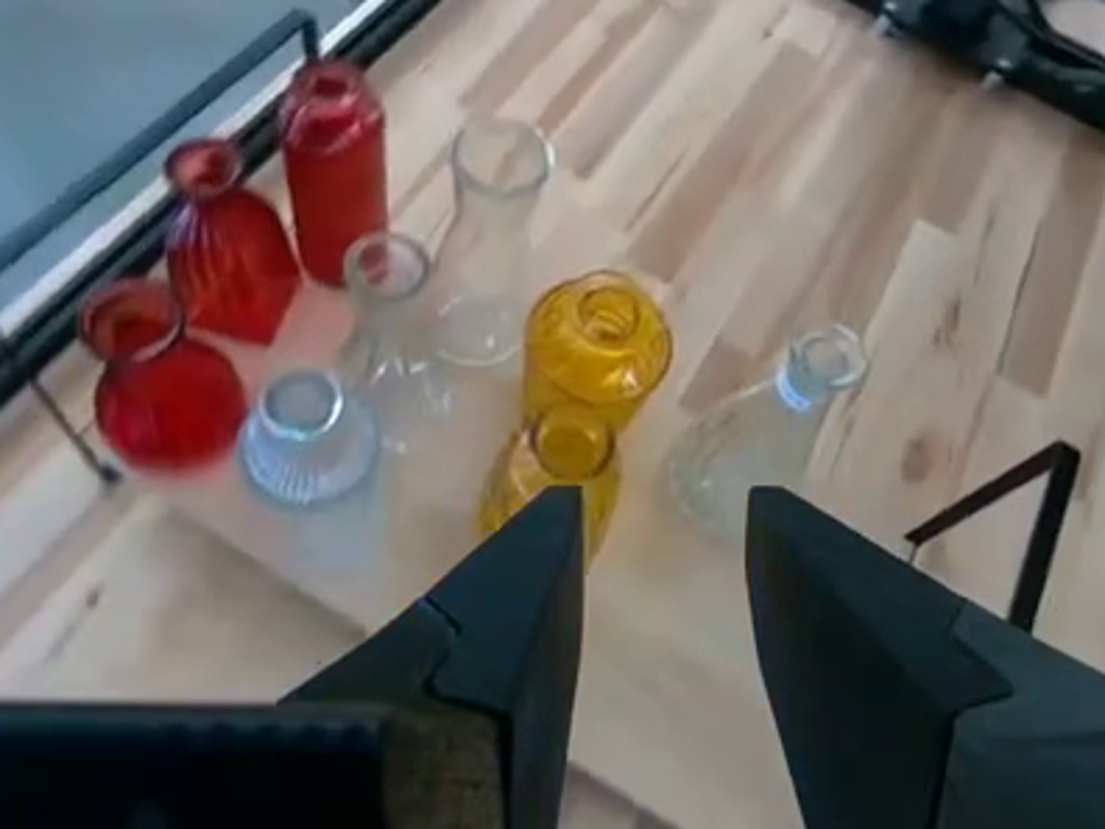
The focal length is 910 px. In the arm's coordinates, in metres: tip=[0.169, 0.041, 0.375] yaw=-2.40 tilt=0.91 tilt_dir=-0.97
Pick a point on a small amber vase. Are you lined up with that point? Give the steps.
Small amber vase: pixel (598, 330)
Going straight down, the gripper lands at: (481, 824)
Error right in the image ~ 0.033 m
Error up in the image ~ 0.196 m
Image right, in the arm's axes = (cos(yaw), sin(yaw)) = (cos(-2.40), sin(-2.40)) = (-0.737, -0.675)
Image up, in the arm's axes = (-sin(yaw), cos(yaw)) = (0.675, -0.737)
Move = error right * image right + error up * image up = 0.033 * (-0.737, -0.675) + 0.196 * (0.675, -0.737) = (0.108, -0.167) m
Target = tip + move = (0.169, 0.041) + (0.108, -0.167) = (0.277, -0.126) m
Length of the move = sqrt(0.108**2 + (-0.167)**2) = 0.199 m
Lined up (within 0.02 m)? 0.199 >= 0.02, so no
